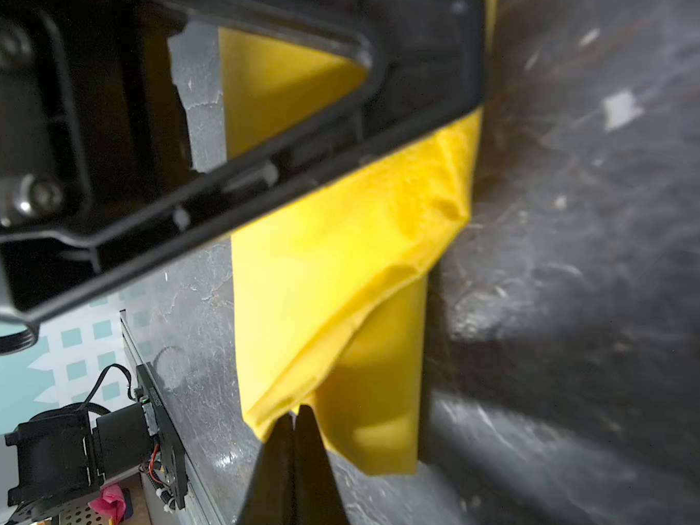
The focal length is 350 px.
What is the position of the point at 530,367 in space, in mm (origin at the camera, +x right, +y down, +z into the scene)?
(33, 18, 72)

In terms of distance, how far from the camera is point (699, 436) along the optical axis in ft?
0.190

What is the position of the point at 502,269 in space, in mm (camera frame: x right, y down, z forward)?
(28, 1, 72)

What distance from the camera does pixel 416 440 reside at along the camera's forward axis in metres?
0.093

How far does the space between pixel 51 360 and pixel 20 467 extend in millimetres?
364

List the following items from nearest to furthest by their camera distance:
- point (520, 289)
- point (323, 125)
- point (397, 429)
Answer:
1. point (323, 125)
2. point (520, 289)
3. point (397, 429)

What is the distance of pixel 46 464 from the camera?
0.959 ft

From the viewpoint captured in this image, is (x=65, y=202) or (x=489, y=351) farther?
(x=489, y=351)

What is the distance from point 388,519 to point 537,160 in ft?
0.334

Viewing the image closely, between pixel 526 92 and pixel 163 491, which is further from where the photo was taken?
pixel 163 491

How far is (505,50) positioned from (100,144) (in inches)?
2.84

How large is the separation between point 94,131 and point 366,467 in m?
0.095

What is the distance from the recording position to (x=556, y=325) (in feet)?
0.222

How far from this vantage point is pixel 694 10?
48 mm

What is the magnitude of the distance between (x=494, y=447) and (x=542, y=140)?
58 mm

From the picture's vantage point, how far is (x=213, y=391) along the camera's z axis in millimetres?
225

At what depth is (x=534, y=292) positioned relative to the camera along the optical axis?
69mm

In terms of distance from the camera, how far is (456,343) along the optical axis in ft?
0.272

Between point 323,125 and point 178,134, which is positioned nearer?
point 323,125

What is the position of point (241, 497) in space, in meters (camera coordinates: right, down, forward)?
(-0.068, 0.133, 0.214)

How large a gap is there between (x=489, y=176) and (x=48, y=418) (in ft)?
1.426

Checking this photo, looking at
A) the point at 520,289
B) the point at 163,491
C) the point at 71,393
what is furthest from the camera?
the point at 71,393

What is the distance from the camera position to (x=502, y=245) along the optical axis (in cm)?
7.1
